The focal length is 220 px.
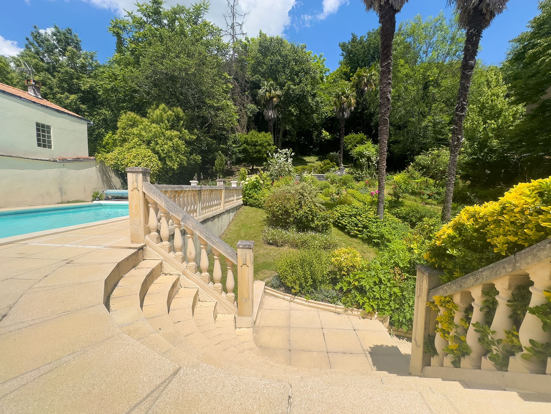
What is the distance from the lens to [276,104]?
2723 centimetres

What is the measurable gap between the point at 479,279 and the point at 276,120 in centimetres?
3095

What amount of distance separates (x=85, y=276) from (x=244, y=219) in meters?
8.84

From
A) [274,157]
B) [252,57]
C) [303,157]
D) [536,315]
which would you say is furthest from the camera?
[303,157]

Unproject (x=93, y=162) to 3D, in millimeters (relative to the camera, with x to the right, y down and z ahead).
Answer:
(-12531, -3079, 15188)

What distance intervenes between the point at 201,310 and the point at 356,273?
3.70m

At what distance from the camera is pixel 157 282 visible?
3355 mm

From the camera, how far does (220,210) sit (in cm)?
882

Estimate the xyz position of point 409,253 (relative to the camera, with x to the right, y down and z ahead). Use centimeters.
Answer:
(324, 112, 533)

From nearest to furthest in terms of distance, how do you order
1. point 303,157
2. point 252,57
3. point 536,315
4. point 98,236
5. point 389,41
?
point 536,315
point 98,236
point 389,41
point 252,57
point 303,157

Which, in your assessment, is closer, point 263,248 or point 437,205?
point 263,248

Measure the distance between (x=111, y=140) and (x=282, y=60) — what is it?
20.8 metres

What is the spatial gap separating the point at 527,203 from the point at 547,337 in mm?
936

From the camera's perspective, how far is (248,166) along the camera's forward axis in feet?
95.6

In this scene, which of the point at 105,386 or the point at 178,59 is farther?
the point at 178,59

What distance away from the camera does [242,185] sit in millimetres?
15031

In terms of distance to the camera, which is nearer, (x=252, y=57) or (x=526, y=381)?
(x=526, y=381)

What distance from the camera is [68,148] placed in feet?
48.5

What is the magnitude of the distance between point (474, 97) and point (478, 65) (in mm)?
8920

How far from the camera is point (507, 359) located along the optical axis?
5.59 feet

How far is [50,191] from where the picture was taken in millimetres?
12656

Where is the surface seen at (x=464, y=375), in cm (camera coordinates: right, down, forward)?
(170, 151, 199)

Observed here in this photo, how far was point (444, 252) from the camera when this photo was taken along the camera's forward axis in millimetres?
2494
